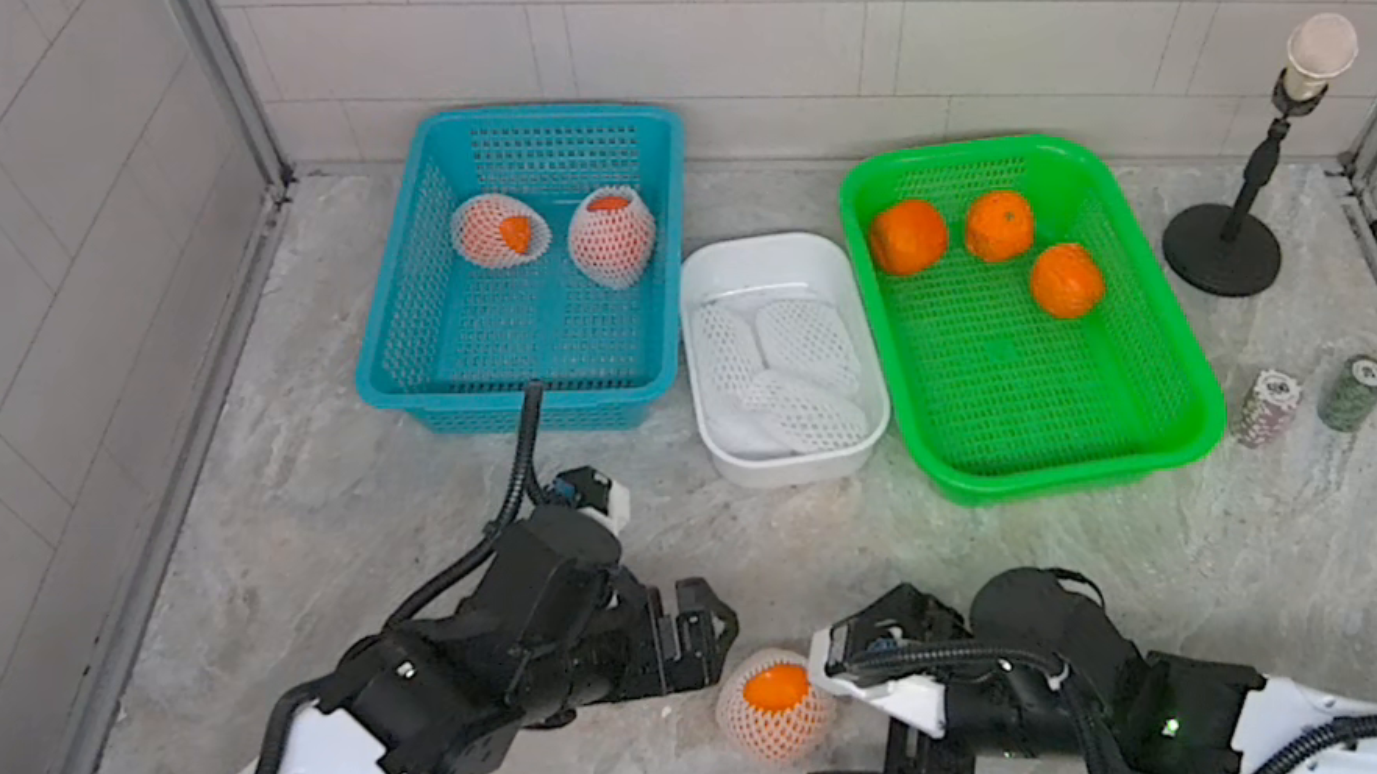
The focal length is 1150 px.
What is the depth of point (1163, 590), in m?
0.926
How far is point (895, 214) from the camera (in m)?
1.109
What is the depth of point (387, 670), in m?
0.577
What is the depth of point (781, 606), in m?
0.914
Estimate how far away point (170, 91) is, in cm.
105.6
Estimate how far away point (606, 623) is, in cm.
70.8
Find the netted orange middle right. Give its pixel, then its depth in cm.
(999, 225), 109.6 cm
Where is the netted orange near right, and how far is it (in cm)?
(909, 236), 108.1 cm
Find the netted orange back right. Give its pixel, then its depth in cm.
(611, 231), 106.5 cm
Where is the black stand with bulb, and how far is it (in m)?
(1231, 250), 1.134 m
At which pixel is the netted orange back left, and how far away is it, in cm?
(500, 220), 107.6 cm
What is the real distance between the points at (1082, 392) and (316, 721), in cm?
70.2
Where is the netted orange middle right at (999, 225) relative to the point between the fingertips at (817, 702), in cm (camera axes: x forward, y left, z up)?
33.0, -18.6, 32.8
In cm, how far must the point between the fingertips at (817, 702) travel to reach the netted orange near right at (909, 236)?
45.8
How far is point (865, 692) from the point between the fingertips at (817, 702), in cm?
11.1
